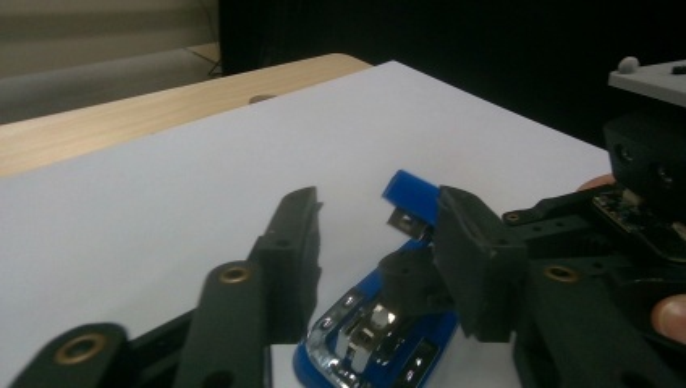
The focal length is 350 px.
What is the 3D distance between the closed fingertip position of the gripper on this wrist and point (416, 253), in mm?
48

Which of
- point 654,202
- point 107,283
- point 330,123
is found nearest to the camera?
point 654,202

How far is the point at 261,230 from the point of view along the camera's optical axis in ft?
0.743

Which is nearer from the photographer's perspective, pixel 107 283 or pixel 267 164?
pixel 107 283

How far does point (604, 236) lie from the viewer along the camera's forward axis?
0.145 metres

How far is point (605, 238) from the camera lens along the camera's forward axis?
0.143m

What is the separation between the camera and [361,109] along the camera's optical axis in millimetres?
393

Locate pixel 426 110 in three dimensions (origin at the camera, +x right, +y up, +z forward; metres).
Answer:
(0.101, 0.102, 0.427)

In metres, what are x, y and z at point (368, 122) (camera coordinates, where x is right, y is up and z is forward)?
(0.026, 0.076, 0.372)

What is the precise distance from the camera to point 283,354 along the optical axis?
0.169m

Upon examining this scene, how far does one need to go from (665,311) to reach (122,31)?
1.564 metres

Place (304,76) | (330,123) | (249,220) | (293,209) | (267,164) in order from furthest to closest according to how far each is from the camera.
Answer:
(304,76), (330,123), (267,164), (249,220), (293,209)

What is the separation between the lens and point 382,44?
2.769 feet

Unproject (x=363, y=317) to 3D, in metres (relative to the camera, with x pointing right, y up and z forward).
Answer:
(0.009, -0.055, 0.156)

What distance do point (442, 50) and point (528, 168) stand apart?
18.82 inches

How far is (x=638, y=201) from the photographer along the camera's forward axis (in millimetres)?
145

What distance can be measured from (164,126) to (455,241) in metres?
0.319

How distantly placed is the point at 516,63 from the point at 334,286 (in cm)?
64.9

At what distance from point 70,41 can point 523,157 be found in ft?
4.590

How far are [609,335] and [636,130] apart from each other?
11.6cm

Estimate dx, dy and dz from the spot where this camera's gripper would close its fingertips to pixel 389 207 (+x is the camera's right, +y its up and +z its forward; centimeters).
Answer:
(2.6, -0.3, 15.8)

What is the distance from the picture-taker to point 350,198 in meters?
0.271

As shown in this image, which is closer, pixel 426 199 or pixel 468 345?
pixel 426 199

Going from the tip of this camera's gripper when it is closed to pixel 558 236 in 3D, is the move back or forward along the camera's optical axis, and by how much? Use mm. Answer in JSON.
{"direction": "forward", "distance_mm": 35}

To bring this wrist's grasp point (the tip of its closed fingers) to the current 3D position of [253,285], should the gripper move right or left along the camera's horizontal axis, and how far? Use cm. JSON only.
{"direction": "left", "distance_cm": 2.8}

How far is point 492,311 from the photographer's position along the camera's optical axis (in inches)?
3.01

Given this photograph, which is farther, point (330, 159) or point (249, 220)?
point (330, 159)
